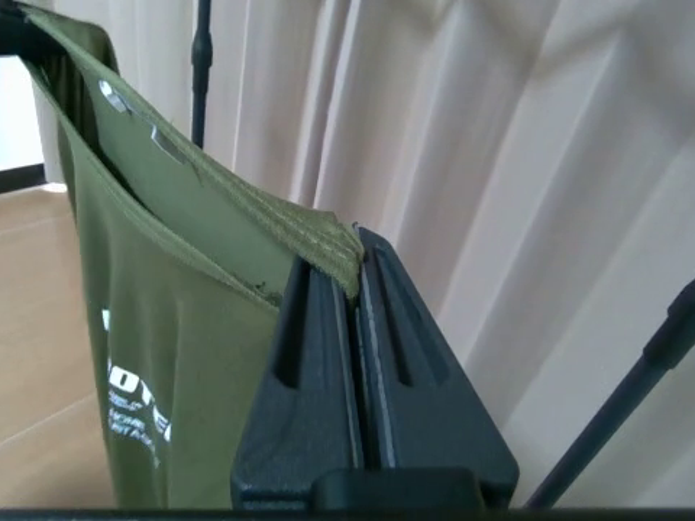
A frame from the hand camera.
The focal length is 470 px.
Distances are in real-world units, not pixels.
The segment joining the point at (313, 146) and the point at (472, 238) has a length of 30.6cm.
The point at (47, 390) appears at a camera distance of 107.7cm.
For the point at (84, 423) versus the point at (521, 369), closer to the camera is the point at (521, 369).
